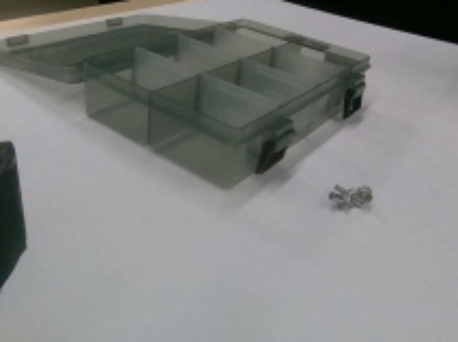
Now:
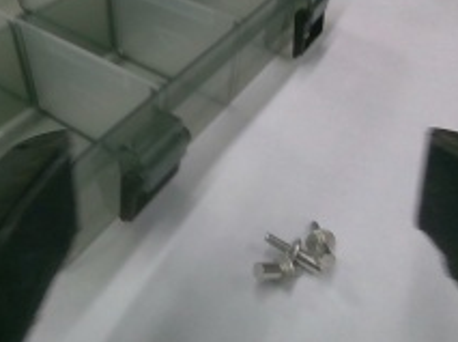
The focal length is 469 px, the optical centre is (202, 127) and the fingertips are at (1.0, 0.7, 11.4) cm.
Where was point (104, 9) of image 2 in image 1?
[235, 78]
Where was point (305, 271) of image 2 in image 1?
[356, 206]
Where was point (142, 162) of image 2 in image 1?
[277, 135]
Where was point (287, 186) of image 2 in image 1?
[343, 173]
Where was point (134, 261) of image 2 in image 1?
[263, 193]
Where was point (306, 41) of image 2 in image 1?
[350, 111]
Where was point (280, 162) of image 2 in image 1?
[338, 164]
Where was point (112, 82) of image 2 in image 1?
[254, 103]
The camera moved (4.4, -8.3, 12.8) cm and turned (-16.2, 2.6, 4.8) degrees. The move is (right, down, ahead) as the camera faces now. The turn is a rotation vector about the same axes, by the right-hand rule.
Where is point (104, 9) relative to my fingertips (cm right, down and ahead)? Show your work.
Match in image 1: (235, 78)
Lens distortion: small
Corrected for the turn = (235, 78) rotated by (16.2, -2.6, -4.8) degrees = (205, -66)
Disparity in x = 205 - 104 = 101 px
Pixels from centre = 205 - 202 = 3 px
Depth = (focal length × move right - pixels from centre × move ahead) / disparity = (469 × 4.4 - 3 × 12.8) / 101 = (2063.6 - 38.4) / 101 = 2025.2 / 101 = 20.1 cm
Right of the camera = (x - centre x) × depth / focal length = (104 - 202) × 20.1 / 469 = -4.2 cm
Down from the camera = (y - centre y) × depth / focal length = (9 - 127) × 20.1 / 469 = -5.1 cm
From the fingertips = (right, down, depth) - fingertips = (-4.2, -5.1, 20.1) - (1.0, 0.7, 11.4) = (-5.2, -5.8, 8.7) cm
If I closed now, would that point be between the fingertips? no
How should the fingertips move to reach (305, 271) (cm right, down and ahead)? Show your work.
Match in image 1: (356, 206)
Lens distortion: small
Corrected for the turn = (356, 206) rotated by (16.2, -2.6, -4.8) degrees = (333, 60)
Disparity in y = 60 - 271 = -211 px
Pixels from centre = 60 - 127 = -67 px
Depth = (focal length × move down - pixels from centre × move ahead) / disparity = (469 × (-8.3) - (-67) × 12.8) / (-211) = (-3892.7 - (-857.6)) / (-211) = -3035.1 / (-211) = 14.4 cm
Right of the camera = (x - centre x) × depth / focal length = (305 - 202) × 14.4 / 469 = 3.2 cm
Down from the camera = (y - centre y) × depth / focal length = (271 - 127) × 14.4 / 469 = 4.4 cm
From the fingertips = (right, down, depth) - fingertips = (3.2, 4.4, 14.4) - (1.0, 0.7, 11.4) = (2.2, 3.7, 3.0) cm
If I closed now, would that point be between the fingertips? no
